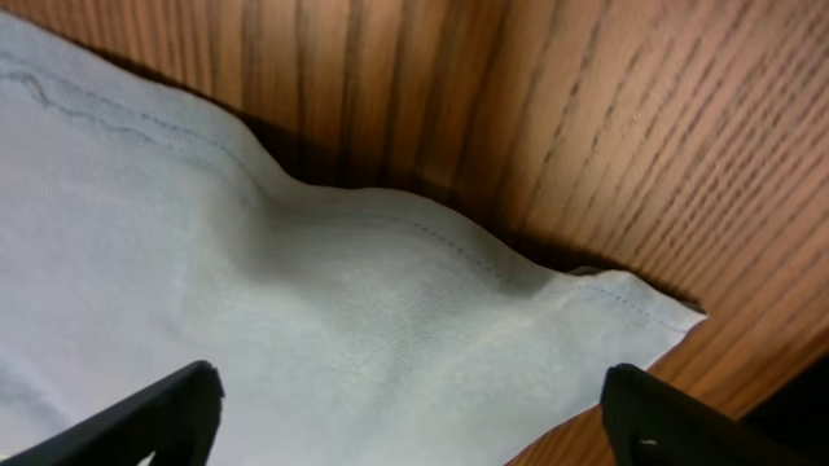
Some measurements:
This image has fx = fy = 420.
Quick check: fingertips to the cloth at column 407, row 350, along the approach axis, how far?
4.9 centimeters.

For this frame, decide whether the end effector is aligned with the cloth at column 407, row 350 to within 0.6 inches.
No.

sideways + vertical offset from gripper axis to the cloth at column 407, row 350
Left 0.1 centimeters / down 3.2 centimeters.

